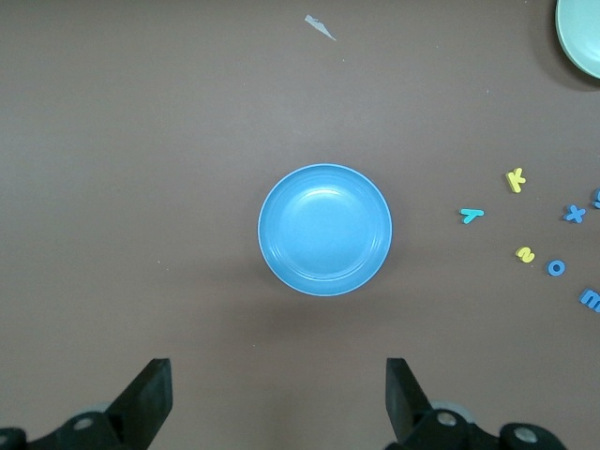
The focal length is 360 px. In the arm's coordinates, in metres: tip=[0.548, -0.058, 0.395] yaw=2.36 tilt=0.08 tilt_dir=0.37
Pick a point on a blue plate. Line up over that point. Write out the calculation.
Blue plate: pixel (325, 219)
Spot straight below the gripper: (304, 228)
Error right in the picture ≈ 0.032 m
Error up in the picture ≈ 0.013 m
Picture right, in the arm's axes = (cos(yaw), sin(yaw)) = (cos(2.36), sin(2.36)) = (-0.710, 0.704)
Picture up, in the arm's axes = (-sin(yaw), cos(yaw)) = (-0.704, -0.710)
Move = error right · picture right + error up · picture up = 0.032 · (-0.710, 0.704) + 0.013 · (-0.704, -0.710) = (-0.032, 0.013) m
New position = tip + move = (0.548, -0.058) + (-0.032, 0.013) = (0.516, -0.045) m
Distance to move = √((-0.032)² + 0.013²) = 0.035 m
Lined up to begin with (within 0.02 m)? 0.035 ≥ 0.02, so no
